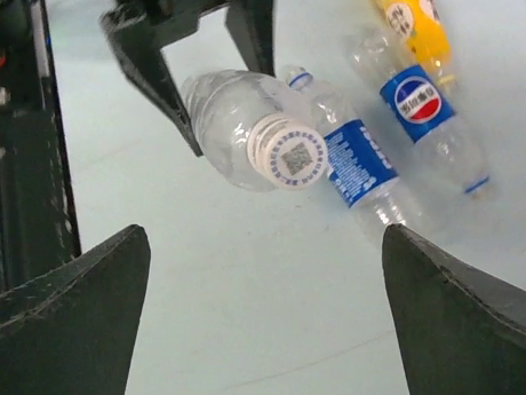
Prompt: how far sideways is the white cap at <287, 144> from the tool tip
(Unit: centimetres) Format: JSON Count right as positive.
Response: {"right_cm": 1.0}

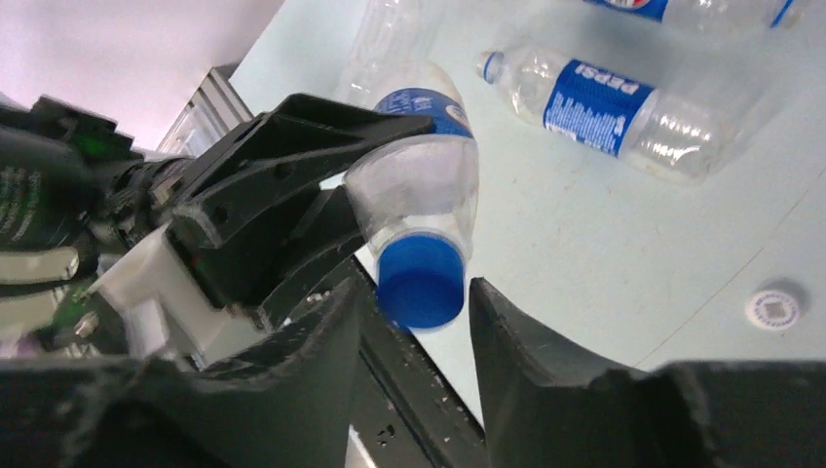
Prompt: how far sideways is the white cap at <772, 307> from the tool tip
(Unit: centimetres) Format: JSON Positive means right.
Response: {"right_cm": 26.8}

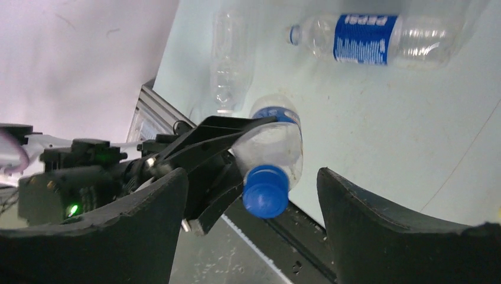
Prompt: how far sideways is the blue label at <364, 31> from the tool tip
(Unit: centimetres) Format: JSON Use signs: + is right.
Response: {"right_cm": 14.7}

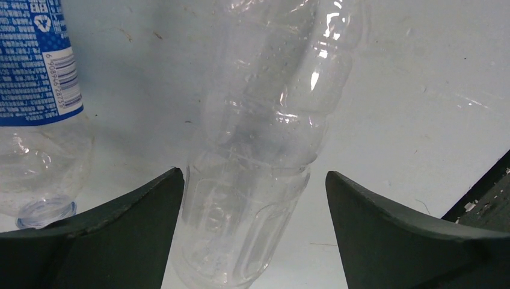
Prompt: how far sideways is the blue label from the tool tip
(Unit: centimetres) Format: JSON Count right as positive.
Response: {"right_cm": -10.0}

